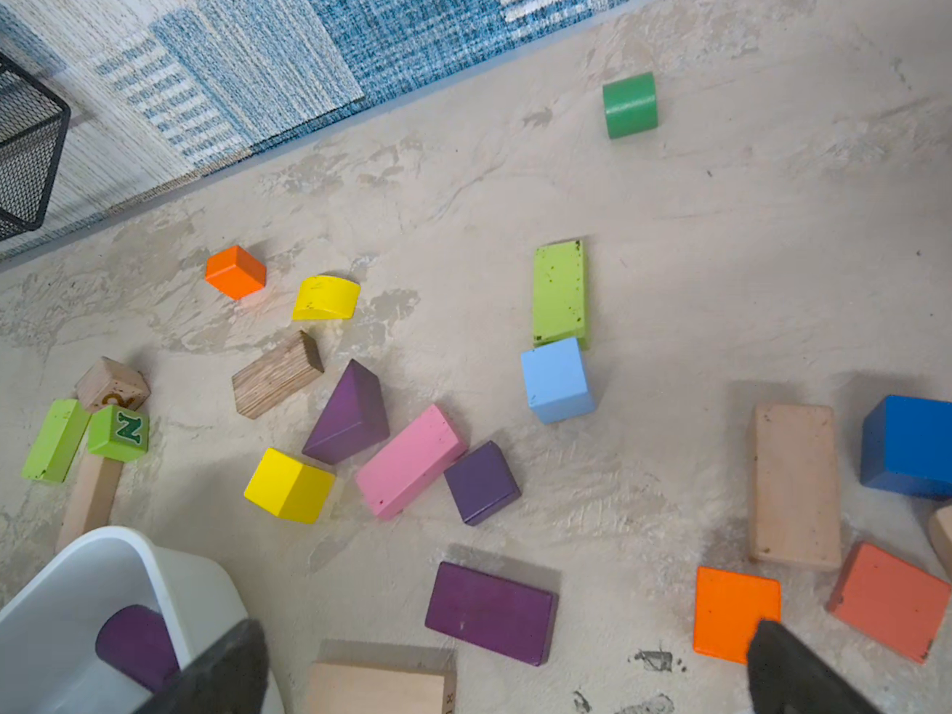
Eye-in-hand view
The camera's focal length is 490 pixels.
> If a reach ended at the yellow cube at pixel (291,487) instead of the small purple brick at pixel (490,611), which way must the arm go to fix it, left or right?
A. left B. right
B
> Working rightmost-first in the camera view, which should be grasped before the other, the yellow cube at pixel (291,487) or the small purple brick at pixel (490,611)?
A. the yellow cube B. the small purple brick
B
